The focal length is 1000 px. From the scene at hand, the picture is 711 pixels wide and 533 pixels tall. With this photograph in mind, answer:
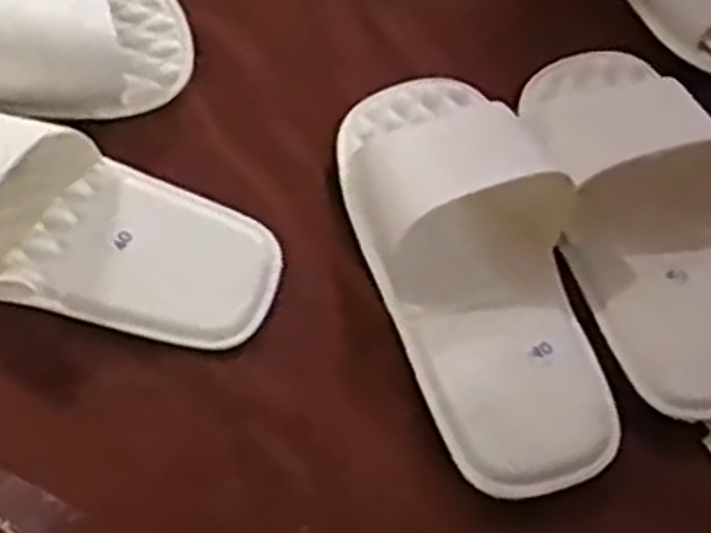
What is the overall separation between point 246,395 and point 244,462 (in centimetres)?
3.3

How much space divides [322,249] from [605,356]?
14.8 centimetres

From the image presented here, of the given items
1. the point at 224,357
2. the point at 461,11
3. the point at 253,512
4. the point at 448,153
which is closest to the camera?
the point at 253,512

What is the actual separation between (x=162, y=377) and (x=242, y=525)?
0.081 m

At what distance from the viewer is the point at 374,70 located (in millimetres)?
581

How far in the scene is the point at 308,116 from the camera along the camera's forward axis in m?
0.558

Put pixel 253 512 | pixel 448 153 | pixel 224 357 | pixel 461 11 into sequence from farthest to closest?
pixel 461 11 → pixel 448 153 → pixel 224 357 → pixel 253 512

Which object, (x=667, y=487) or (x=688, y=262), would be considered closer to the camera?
(x=667, y=487)

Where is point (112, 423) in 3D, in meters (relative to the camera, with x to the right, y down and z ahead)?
(-0.109, 0.071, 0.451)

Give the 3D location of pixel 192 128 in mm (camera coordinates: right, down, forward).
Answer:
(-88, -74, 540)

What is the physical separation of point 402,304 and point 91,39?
22.2 cm

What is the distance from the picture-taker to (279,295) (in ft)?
1.621

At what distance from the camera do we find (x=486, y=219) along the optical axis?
19.29 inches

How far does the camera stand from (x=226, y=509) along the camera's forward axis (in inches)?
16.86

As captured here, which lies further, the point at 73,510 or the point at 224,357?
the point at 224,357

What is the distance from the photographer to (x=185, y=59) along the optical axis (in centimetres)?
56.6

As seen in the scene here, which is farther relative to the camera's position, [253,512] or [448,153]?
[448,153]

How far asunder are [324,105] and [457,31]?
11.0 centimetres

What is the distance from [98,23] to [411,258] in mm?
216

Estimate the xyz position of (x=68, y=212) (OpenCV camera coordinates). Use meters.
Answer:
(-0.143, -0.027, 0.497)

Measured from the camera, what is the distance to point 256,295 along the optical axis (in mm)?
488

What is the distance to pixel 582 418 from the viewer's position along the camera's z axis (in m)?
0.457

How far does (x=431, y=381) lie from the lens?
0.461 meters
